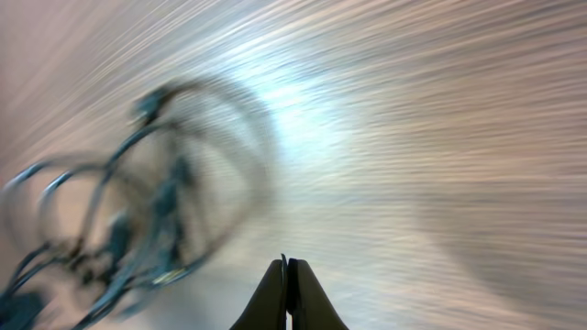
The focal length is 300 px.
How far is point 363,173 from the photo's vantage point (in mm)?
132

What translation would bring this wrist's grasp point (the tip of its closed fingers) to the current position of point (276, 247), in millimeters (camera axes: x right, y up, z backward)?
(-8, -12, -75)

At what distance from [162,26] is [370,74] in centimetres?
14.1

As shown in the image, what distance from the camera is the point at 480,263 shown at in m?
0.113

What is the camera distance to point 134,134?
229 millimetres

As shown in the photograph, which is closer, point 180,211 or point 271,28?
point 271,28

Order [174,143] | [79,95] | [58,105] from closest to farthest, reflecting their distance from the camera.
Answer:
[174,143], [79,95], [58,105]

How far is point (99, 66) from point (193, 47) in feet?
0.382

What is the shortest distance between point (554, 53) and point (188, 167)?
0.621 feet

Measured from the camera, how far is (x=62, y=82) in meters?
0.283

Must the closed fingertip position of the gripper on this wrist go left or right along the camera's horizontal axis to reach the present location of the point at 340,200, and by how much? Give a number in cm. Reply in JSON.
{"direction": "right", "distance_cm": 2.4}

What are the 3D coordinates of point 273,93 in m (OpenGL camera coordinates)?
(-0.009, 0.036, -0.151)

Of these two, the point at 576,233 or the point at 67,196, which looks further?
the point at 67,196

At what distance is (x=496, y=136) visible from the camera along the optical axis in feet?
0.337

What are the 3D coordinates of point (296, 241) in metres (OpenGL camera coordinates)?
(0.003, -0.042, -0.161)

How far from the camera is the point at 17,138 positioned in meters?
0.387

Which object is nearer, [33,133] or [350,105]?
[350,105]

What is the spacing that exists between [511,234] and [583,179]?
0.090 ft

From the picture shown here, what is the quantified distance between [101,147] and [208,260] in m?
0.150

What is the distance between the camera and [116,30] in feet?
0.711

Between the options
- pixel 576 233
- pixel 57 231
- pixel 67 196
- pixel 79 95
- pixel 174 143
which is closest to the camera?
pixel 576 233

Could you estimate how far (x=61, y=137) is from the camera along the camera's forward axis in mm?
309

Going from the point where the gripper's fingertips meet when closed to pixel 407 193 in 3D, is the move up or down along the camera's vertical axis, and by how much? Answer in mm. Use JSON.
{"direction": "up", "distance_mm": 23}

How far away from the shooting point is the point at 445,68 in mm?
107

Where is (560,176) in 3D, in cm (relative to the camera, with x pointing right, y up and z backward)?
(8.7, -0.4, -9.5)

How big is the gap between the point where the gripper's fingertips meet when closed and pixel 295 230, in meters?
0.065

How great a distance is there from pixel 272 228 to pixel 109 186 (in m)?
0.186
